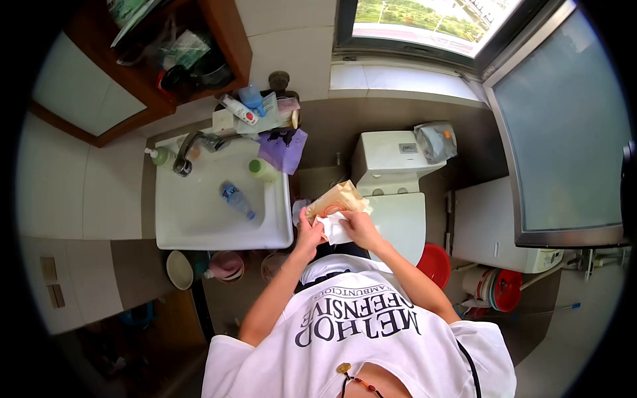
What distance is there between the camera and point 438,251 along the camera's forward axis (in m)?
1.252

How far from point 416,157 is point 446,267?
3.188ft

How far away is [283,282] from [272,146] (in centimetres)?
47.0

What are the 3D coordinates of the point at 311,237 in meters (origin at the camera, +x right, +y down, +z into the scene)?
(-0.036, 0.102, 0.456)

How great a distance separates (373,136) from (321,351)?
78.4 cm

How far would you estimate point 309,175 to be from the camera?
1.301m

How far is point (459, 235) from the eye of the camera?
1.273 m

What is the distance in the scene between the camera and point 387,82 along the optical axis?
58.7 centimetres

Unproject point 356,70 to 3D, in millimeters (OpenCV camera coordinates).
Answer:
(101, -412, 589)

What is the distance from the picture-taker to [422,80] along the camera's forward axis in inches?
23.39

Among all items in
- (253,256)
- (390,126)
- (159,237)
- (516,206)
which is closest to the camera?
(516,206)

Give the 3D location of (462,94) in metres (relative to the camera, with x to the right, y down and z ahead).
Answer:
(0.524, -0.382, 0.591)

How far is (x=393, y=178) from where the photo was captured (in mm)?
1098

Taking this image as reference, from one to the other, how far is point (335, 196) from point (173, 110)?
0.454 meters

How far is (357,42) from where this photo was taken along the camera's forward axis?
0.532 metres

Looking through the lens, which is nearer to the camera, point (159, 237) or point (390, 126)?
point (159, 237)

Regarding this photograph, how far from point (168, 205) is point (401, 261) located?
877mm

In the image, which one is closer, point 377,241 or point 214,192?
point 377,241

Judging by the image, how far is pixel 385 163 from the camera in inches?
31.76

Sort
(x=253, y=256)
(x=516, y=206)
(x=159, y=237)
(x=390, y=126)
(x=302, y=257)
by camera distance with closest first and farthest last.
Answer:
(x=302, y=257) < (x=516, y=206) < (x=159, y=237) < (x=390, y=126) < (x=253, y=256)

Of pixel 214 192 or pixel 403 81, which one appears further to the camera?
pixel 214 192

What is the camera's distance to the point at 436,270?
129.6 cm

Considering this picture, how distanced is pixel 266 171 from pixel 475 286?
5.655ft
